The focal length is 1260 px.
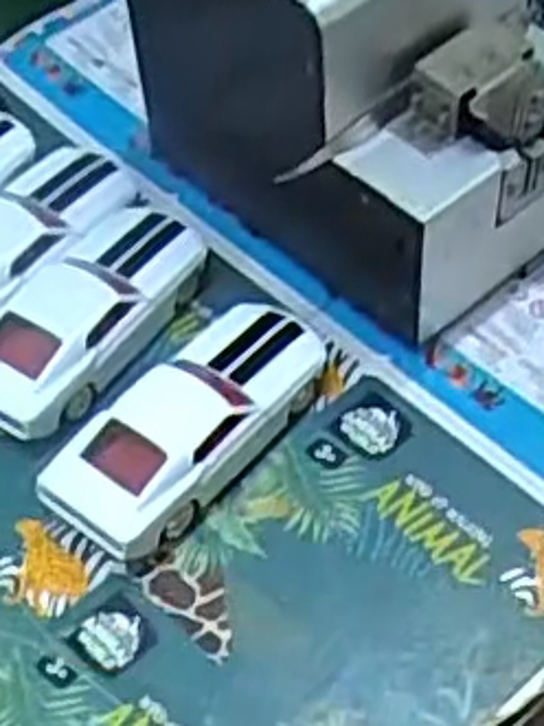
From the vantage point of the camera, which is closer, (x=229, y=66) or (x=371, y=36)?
(x=371, y=36)

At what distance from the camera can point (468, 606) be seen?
47.3 centimetres

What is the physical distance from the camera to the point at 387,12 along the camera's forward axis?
1.599 ft

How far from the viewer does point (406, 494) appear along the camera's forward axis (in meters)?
0.504

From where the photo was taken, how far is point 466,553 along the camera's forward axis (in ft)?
1.601

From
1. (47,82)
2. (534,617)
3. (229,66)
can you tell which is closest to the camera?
(534,617)

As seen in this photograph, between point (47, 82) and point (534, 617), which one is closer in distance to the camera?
point (534, 617)

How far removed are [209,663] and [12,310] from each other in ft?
0.586

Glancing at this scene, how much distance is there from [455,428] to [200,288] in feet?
0.454

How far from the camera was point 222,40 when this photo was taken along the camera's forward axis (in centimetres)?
55.1

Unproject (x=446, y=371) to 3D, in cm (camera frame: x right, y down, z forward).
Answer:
(7.5, 0.4, 54.5)

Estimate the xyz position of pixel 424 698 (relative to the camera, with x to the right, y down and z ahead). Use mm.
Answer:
(56, 122, 448)

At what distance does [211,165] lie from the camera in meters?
0.632

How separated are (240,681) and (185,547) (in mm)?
63

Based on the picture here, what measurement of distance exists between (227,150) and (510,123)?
16.2 centimetres

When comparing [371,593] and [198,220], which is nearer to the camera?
[371,593]

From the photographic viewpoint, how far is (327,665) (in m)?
0.460

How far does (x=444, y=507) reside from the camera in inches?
19.70

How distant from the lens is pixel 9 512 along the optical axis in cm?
51.3

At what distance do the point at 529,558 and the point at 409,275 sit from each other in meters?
0.125

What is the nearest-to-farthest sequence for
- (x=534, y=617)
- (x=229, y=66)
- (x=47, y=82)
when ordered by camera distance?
(x=534, y=617) < (x=229, y=66) < (x=47, y=82)

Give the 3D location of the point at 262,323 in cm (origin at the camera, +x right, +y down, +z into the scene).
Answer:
(-0.4, -1.6, 54.2)

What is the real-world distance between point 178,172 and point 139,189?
0.032 m
